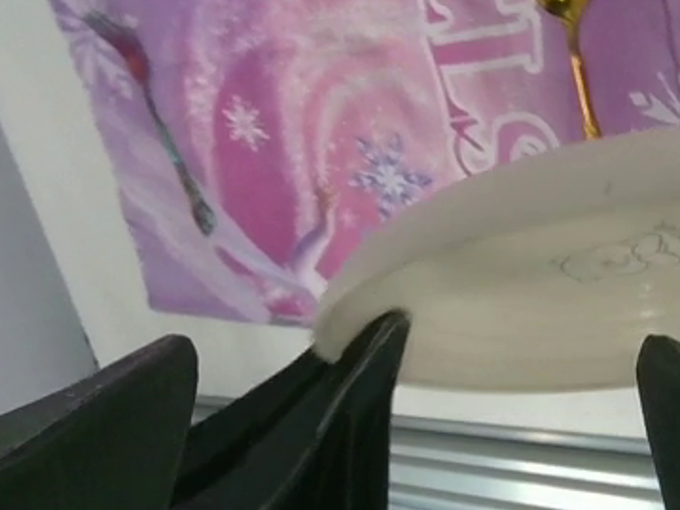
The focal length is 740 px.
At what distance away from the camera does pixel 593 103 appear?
404 mm

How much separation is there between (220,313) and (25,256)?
337 millimetres

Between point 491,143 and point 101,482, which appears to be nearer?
point 101,482

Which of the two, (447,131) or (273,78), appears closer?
(447,131)

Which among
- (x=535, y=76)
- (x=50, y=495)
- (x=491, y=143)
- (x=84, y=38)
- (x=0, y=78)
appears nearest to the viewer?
(x=50, y=495)

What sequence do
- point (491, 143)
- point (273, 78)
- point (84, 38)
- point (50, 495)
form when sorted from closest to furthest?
point (50, 495) → point (491, 143) → point (273, 78) → point (84, 38)

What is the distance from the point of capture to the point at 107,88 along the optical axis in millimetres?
674

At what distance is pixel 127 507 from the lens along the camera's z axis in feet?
0.390

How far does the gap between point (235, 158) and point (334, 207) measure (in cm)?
10.0

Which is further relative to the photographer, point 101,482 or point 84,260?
point 84,260

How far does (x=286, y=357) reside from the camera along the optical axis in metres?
0.665

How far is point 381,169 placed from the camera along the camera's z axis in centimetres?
51.8

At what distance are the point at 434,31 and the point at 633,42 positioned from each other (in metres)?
0.123

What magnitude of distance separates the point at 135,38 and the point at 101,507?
57.4cm

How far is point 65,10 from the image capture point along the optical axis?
67.1 centimetres

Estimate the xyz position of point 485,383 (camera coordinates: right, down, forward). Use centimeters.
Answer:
(5.8, 5.1, 29.1)

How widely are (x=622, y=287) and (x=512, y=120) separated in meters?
0.215

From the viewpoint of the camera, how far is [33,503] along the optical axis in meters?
0.092

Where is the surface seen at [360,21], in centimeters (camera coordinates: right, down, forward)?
(1.4, -15.2, 48.2)

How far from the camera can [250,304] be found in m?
0.665

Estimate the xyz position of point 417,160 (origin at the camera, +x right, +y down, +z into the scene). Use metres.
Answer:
(0.053, -0.064, 0.495)

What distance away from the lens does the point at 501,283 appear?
0.251 m

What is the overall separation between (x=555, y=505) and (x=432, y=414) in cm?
11.5
